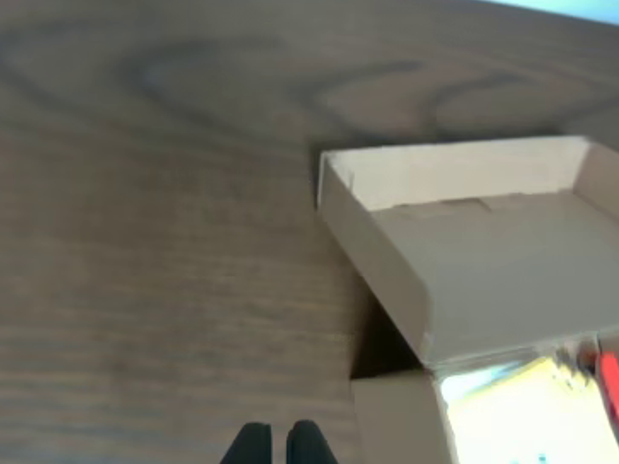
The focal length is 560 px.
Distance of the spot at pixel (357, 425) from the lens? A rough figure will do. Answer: approximately 323 mm
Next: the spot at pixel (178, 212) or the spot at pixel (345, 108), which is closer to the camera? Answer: the spot at pixel (178, 212)
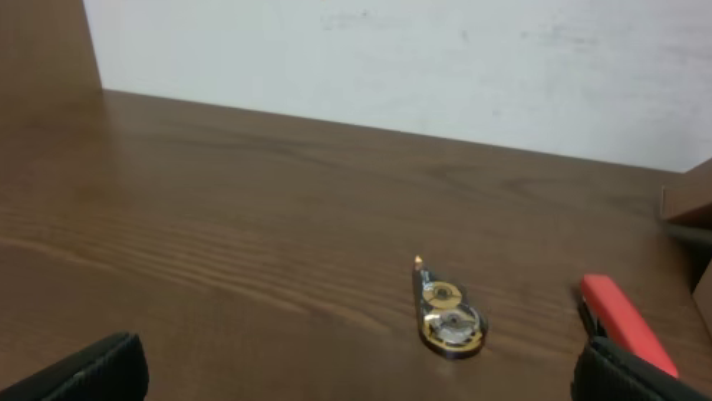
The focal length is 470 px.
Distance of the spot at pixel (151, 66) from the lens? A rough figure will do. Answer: approximately 672 mm
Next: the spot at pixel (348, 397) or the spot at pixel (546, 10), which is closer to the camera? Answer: the spot at pixel (348, 397)
